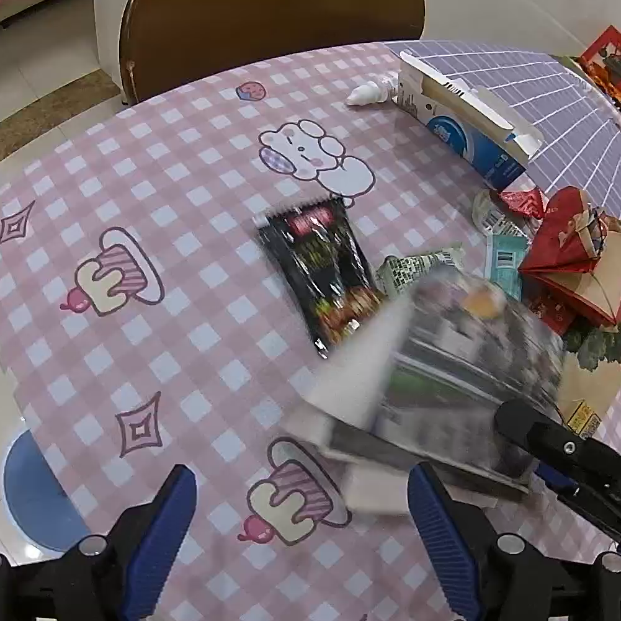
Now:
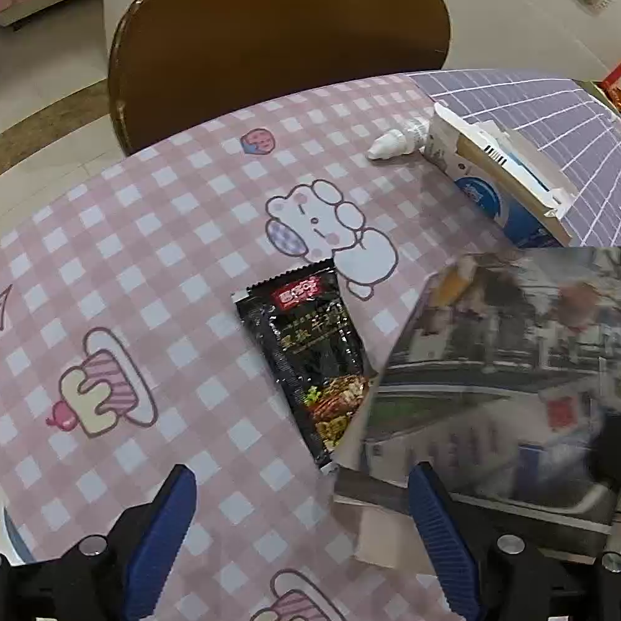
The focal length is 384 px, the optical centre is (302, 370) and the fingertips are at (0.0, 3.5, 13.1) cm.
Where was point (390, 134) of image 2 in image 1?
[365, 85]
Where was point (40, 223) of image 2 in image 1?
[62, 153]
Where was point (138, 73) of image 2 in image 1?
[145, 39]
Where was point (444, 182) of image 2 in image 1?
[416, 125]
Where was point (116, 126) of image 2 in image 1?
[126, 84]
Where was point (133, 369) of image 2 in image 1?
[143, 258]
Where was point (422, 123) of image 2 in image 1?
[394, 75]
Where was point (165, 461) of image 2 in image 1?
[169, 334]
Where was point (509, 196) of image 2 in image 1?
[472, 128]
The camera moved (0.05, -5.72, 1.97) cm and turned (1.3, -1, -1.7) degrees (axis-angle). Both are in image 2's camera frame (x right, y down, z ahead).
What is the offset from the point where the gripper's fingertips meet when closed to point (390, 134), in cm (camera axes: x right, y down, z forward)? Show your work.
In image 1: (365, 85)
Lens distortion: too large to triangulate
Depth: about 23.0 cm
Right of the camera: about 6.3 cm
Down from the camera: about -16.8 cm
Offset = (right, down, depth) - fingertips = (6.3, -16.8, 23.0) - (0.0, 3.5, 13.1) = (6.3, -20.3, 9.9) cm
Would the fingertips close on that exact spot? no
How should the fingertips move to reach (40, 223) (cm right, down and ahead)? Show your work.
In image 1: (62, 153)
Lens distortion: too large to triangulate
Depth: about 16.8 cm
Right of the camera: about -14.9 cm
Down from the camera: about -8.3 cm
Offset = (right, down, depth) - fingertips = (-14.9, -8.3, 16.8) - (0.0, 3.5, 13.1) = (-14.9, -11.8, 3.7) cm
Would the fingertips close on that exact spot? no
